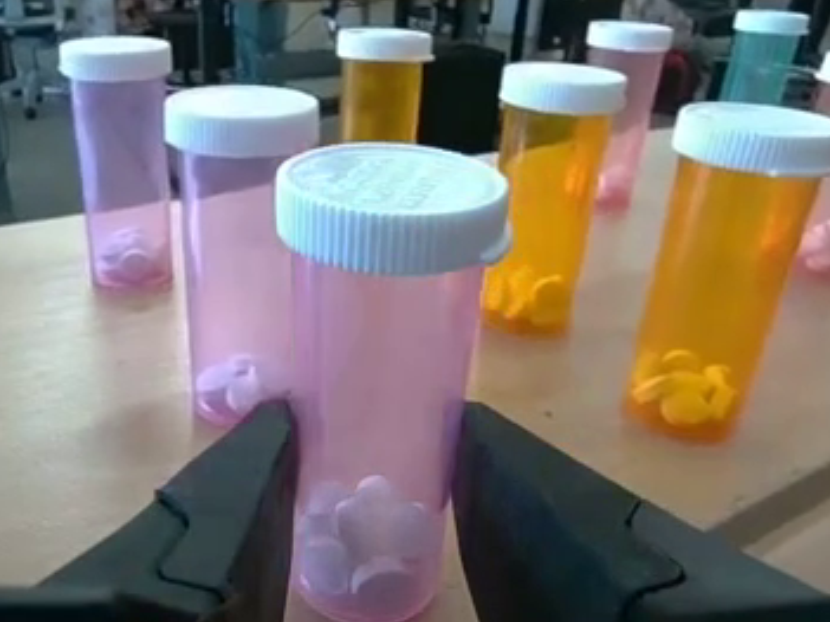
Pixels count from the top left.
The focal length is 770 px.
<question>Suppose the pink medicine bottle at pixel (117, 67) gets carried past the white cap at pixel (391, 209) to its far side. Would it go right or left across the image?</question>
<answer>right</answer>
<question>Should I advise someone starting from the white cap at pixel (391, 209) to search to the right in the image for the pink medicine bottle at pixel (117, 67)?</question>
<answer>no</answer>
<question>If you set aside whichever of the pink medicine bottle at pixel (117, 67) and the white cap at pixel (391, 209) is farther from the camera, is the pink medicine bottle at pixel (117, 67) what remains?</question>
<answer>no</answer>
